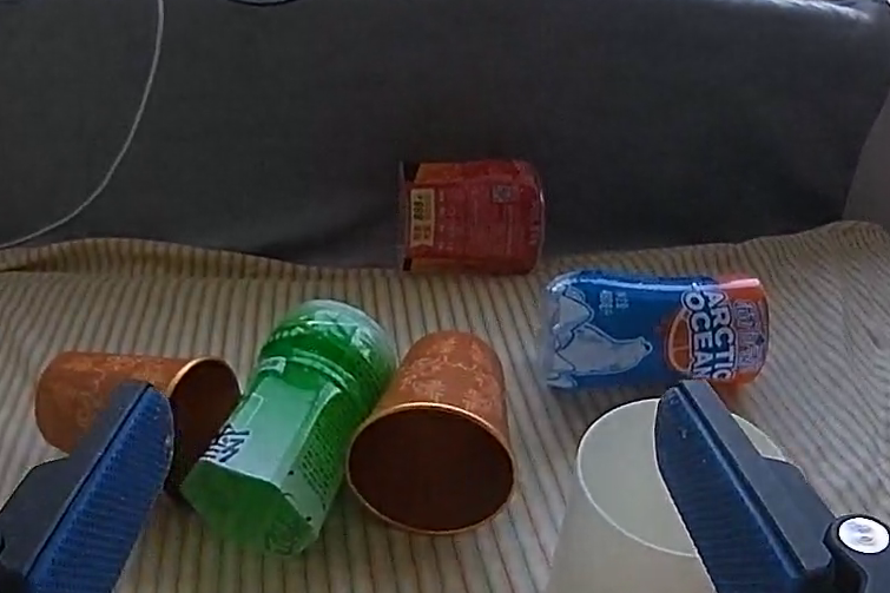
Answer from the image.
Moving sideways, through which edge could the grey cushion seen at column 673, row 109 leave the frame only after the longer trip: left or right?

Left.

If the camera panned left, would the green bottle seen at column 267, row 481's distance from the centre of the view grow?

No.

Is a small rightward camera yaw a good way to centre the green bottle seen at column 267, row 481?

No.

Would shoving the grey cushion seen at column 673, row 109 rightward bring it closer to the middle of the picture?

No.

